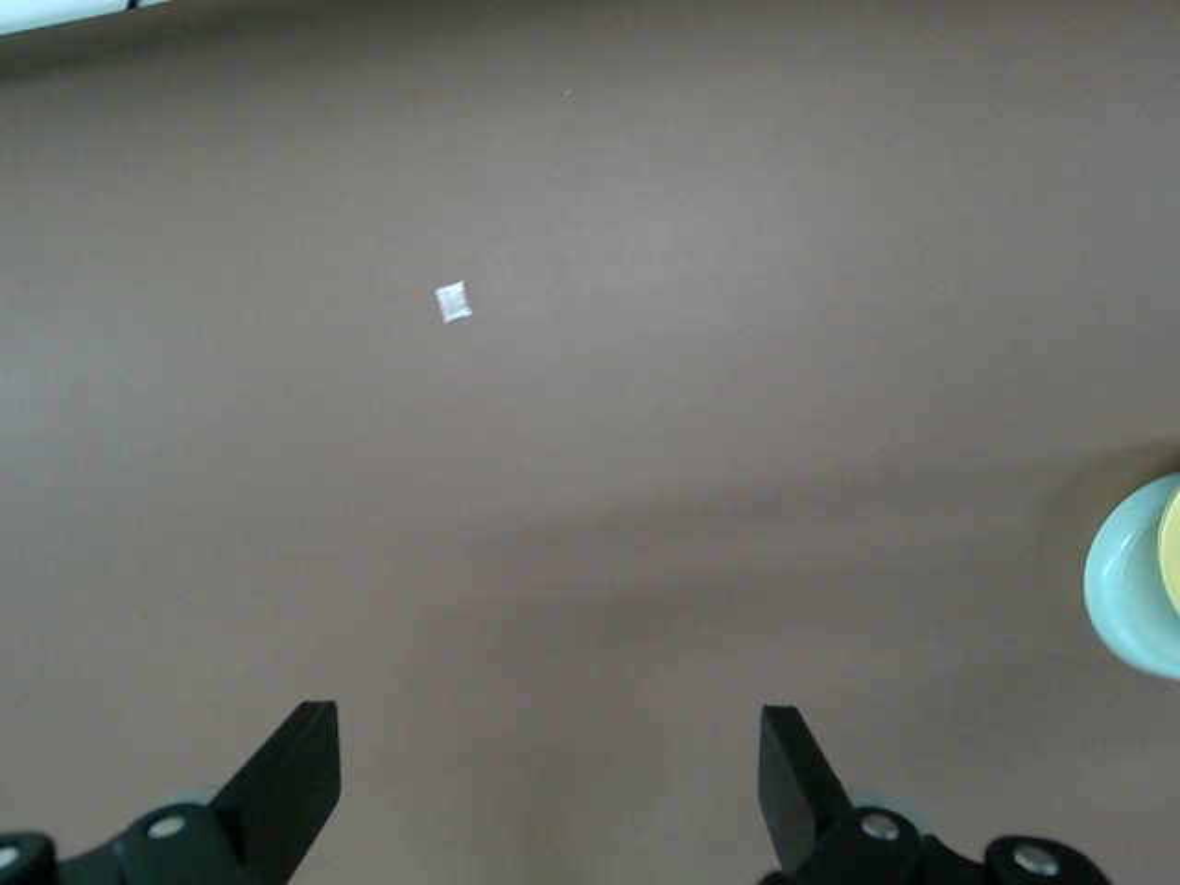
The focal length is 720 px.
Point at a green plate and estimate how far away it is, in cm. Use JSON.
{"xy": [1125, 592], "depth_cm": 58.8}
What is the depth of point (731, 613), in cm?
63.0
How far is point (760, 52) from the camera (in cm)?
56.9
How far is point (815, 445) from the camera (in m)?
0.605
